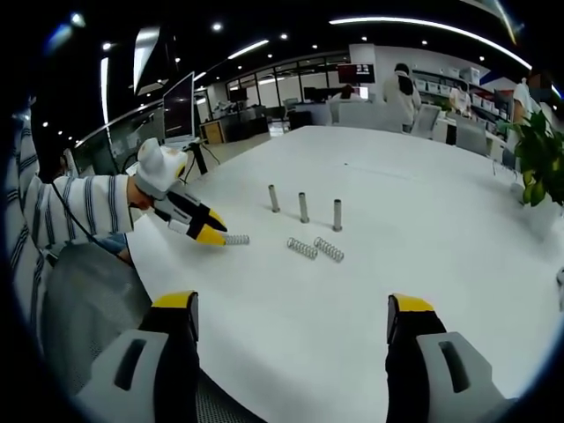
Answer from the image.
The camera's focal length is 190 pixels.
Does the camera see the surface at <424, 219> at a greater distance than the surface at <396, 128>? No.
Is the surface at <371, 270> more distant from the camera than 200mm? Yes.
Is the surface at <229, 294> nearer to the camera than the surface at <427, 109>, or the other way round? That would be the surface at <229, 294>.
What distance is the surface at <300, 285> from the camera at? The surface at <300, 285> sits about 237mm away.
Tell me if the surface at <307, 103> is nearer to the camera than 2000mm. No.
